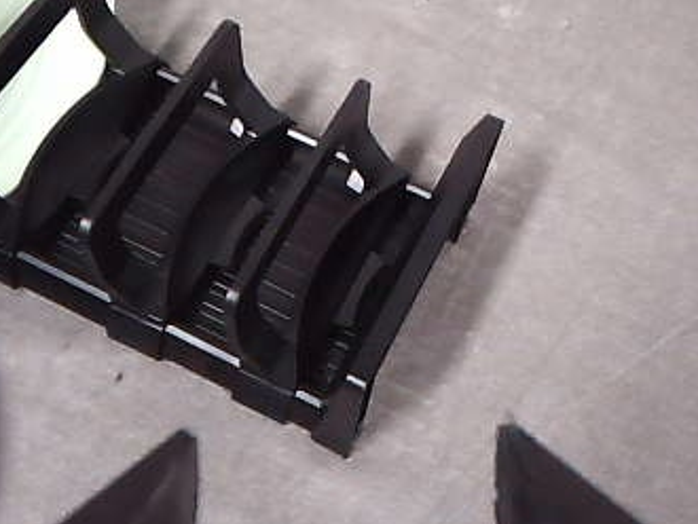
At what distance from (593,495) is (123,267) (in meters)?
0.276

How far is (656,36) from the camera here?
0.469m

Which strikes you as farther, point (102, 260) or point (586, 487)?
point (102, 260)

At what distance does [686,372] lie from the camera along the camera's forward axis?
1.287 ft

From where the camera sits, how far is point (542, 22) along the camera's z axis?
46.9 cm

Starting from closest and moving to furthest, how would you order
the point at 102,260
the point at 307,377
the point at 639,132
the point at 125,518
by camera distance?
the point at 125,518 < the point at 102,260 < the point at 307,377 < the point at 639,132

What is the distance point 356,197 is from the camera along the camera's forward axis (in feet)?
1.308

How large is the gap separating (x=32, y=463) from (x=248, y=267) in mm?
119

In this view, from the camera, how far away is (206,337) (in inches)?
14.34

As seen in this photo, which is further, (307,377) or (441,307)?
(441,307)

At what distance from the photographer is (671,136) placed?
0.443 meters

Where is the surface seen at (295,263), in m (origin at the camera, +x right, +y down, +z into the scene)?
(-0.022, 0.000, 0.382)

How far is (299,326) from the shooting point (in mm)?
358

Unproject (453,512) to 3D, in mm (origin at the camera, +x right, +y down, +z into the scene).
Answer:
(39, 94, 362)

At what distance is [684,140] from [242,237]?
21.1 centimetres

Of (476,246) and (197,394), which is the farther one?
(476,246)

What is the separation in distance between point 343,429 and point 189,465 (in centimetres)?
22.8

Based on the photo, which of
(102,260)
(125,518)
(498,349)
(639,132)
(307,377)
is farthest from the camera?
(639,132)

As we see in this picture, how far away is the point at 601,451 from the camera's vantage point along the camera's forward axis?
376 mm

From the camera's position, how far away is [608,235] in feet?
1.372

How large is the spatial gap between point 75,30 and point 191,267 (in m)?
0.117

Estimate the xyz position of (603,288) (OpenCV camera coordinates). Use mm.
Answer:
(108, 11, 407)

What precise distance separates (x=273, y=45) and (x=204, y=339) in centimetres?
16.0
